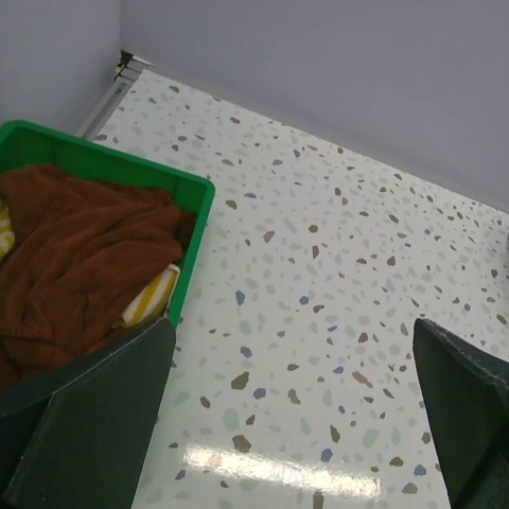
Prompt: Before grasping the brown towel at (93, 241), should you move the gripper right?
Response: no

Prompt: how far till the fingertips are even with the brown towel at (93, 241)
Response: 0.212 m

